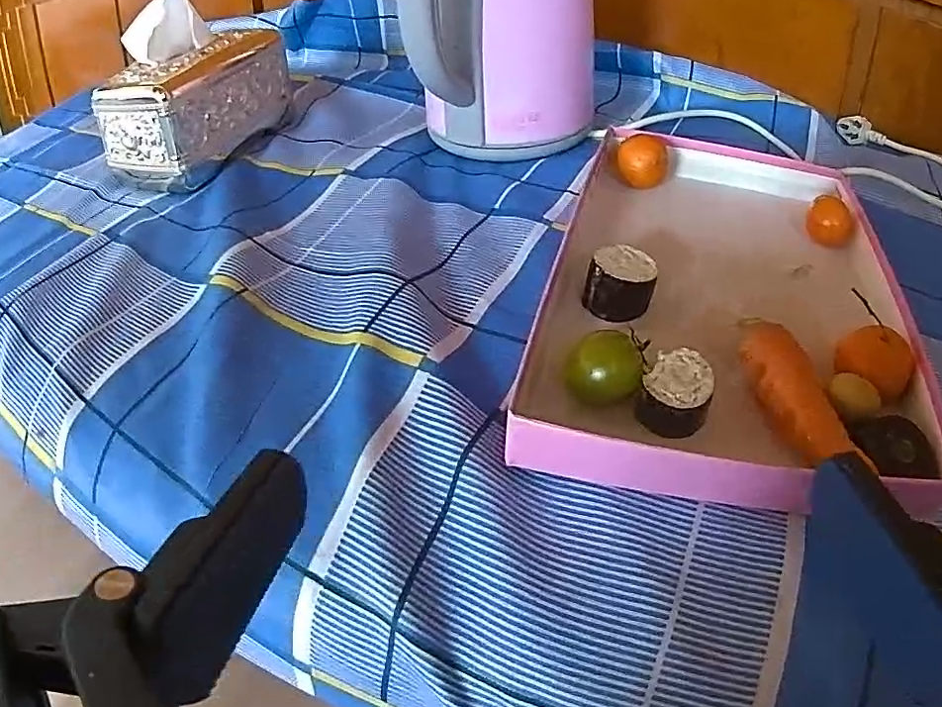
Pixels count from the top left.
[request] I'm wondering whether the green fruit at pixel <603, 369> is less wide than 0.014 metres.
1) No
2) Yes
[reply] 1) No
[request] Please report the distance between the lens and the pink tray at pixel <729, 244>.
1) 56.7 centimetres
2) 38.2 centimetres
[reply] 2) 38.2 centimetres
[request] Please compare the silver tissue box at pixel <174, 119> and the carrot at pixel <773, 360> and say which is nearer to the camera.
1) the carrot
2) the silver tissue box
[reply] 1) the carrot
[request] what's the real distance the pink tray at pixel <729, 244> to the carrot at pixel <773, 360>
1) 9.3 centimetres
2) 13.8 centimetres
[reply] 2) 13.8 centimetres
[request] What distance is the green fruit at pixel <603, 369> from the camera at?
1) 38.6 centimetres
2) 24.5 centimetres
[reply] 2) 24.5 centimetres
